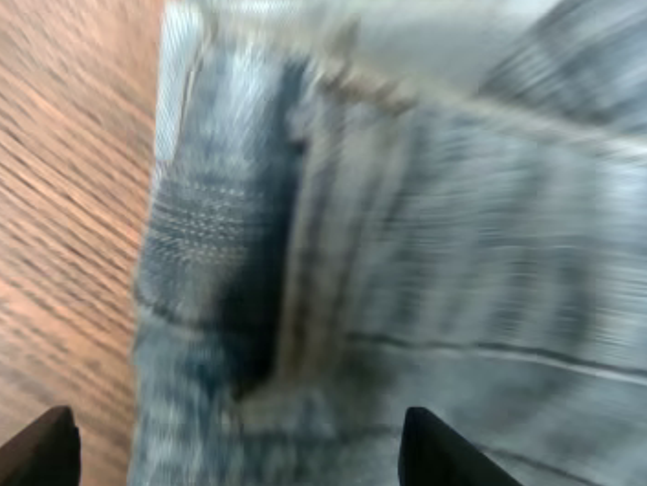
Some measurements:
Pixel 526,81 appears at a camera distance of 12 cm.
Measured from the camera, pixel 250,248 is 11 cm away.
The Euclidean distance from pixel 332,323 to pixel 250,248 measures 2 cm.
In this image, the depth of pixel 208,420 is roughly 12 cm.
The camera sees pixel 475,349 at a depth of 12 cm.
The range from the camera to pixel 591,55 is 12 cm.
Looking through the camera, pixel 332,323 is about 12 cm away.
